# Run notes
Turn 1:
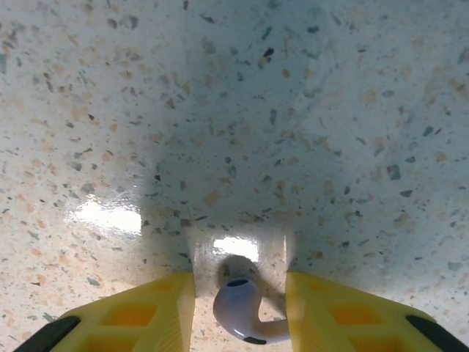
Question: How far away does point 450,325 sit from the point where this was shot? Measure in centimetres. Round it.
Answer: Approximately 10 cm.

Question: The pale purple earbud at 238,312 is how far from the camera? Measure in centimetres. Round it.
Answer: About 8 cm from the camera.

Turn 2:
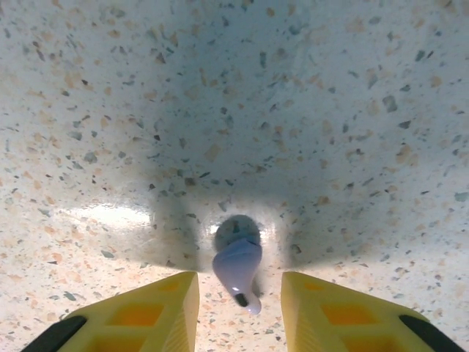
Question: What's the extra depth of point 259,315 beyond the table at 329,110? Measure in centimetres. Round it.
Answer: Approximately 3 cm.

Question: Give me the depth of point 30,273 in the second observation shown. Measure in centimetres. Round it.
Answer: Estimated at 10 cm.

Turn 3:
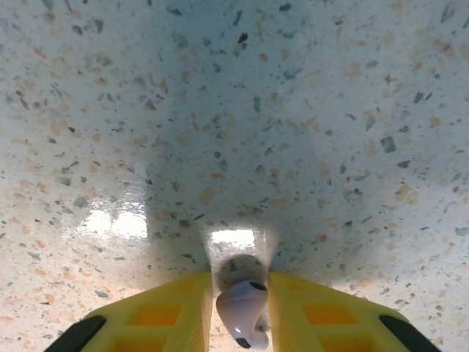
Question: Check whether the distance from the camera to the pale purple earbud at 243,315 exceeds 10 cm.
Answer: No

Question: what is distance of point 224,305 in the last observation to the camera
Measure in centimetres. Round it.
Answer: Point 224,305 in the last observation sits about 9 cm away.

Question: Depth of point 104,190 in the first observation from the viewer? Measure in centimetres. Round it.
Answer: Roughly 8 cm.

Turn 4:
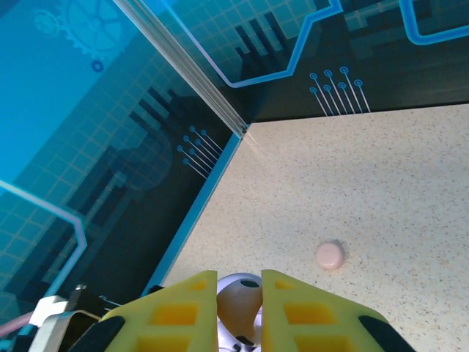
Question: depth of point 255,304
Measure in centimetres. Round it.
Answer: 9 cm or so.

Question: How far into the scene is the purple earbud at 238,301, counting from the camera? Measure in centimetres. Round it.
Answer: Close to 9 cm.

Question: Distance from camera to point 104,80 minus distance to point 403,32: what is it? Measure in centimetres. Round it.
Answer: 21 cm.

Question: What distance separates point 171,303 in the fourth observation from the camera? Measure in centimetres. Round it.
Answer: About 7 cm from the camera.

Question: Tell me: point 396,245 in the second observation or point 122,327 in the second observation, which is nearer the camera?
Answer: Looks like point 122,327 in the second observation.

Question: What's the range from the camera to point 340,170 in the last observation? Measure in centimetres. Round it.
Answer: The depth is 62 cm.

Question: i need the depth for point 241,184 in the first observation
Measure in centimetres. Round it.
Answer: Estimated at 8 cm.

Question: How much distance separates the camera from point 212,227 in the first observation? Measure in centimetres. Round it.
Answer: That's 8 cm.

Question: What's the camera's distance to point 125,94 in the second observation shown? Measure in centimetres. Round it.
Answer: Approximately 7 cm.

